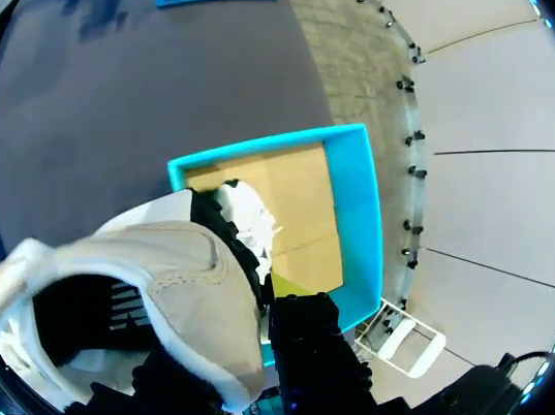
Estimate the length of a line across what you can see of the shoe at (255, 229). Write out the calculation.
Actual size: about 13.8 cm
Endpoints: (228, 182), (271, 257)
Apparent size = sqrt((271 - 228)^2 + (257 - 182)^2) = 86 px
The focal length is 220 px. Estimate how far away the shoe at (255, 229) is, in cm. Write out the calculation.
Depth = focal length * actual size / apparent size = 220 * 13.8 / 86 = 35.3 cm
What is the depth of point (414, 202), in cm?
160.2
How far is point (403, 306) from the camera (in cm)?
163.5
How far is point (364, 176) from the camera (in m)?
0.34
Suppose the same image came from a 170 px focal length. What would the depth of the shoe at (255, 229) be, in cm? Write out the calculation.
Depth = focal length * actual size / apparent size = 170 * 13.8 / 86 = 27.3 cm
